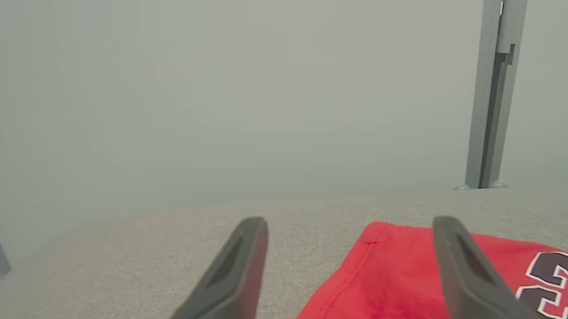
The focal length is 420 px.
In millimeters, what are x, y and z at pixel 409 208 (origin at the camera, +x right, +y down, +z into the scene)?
(136, 54, 441)

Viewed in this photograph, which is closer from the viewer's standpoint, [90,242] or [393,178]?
[90,242]

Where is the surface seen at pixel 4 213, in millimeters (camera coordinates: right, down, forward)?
(-530, 107, 874)

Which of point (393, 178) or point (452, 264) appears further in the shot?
point (393, 178)

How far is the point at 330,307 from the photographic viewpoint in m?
0.289

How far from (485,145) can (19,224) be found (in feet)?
2.999

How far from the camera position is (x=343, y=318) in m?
0.278

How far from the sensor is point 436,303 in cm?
25.8

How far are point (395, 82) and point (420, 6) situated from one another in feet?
0.414

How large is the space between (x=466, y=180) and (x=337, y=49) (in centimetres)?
34.9

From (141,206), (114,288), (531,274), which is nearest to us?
(531,274)

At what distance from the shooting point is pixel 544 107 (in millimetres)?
702

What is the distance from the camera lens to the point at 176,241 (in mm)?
432

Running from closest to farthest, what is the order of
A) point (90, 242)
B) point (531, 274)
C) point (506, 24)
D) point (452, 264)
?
point (452, 264) → point (531, 274) → point (90, 242) → point (506, 24)

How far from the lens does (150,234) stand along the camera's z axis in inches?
18.05

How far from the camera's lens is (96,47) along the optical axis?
74.0cm

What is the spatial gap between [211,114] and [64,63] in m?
0.243

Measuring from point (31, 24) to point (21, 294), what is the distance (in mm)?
502

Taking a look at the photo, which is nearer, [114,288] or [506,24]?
[114,288]

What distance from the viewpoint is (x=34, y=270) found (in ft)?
1.418

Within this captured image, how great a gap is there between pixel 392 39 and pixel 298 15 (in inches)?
6.13

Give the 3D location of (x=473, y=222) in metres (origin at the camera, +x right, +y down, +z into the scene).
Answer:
(0.190, 0.063, 0.394)

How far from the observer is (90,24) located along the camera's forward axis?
72.8 cm
